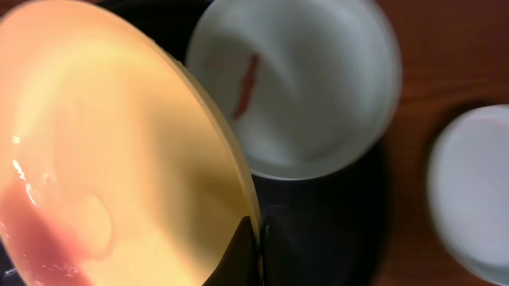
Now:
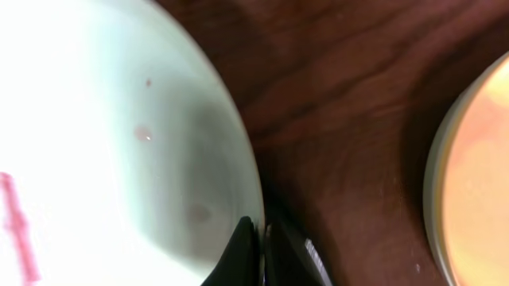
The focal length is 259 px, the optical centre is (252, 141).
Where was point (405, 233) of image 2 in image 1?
[417, 182]
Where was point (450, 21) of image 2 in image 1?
[462, 94]
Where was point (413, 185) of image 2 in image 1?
[427, 161]
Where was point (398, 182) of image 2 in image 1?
[421, 156]
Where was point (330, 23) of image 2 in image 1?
[411, 72]
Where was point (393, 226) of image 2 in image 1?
[413, 176]
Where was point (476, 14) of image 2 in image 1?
[474, 96]
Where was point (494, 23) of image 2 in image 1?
[480, 103]
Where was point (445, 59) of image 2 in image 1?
[456, 109]
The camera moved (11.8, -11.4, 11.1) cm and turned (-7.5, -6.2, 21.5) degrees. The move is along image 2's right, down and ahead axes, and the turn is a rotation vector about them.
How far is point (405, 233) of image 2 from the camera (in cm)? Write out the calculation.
In image 1: (417, 182)
Lens distortion: small
Corrected for the turn = (417, 182) rotated by (7.5, 6.2, -21.5) degrees = (457, 77)
Shift in y = 77 - 233 = -156 px
Pixels from centre = 77 - 141 = -64 px
Depth = (focal length * move down - pixels from centre * move ahead) / shift = (259 * (-11.4) - (-64) * 11.1) / (-156) = (-2952.6 - (-710.4)) / (-156) = -2242.2 / (-156) = 14.4 cm
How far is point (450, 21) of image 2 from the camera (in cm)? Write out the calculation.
In image 1: (462, 94)
Lens distortion: small
Corrected for the turn = (462, 94) rotated by (7.5, 6.2, -21.5) degrees = (482, -41)
Shift in y = -41 - 21 = -62 px
Pixels from centre = -41 - 141 = -182 px
Depth = (focal length * move down - pixels from centre * move ahead) / shift = (259 * (-11.4) - (-182) * 11.1) / (-62) = (-2952.6 - (-2020.2)) / (-62) = -932.4 / (-62) = 15.0 cm
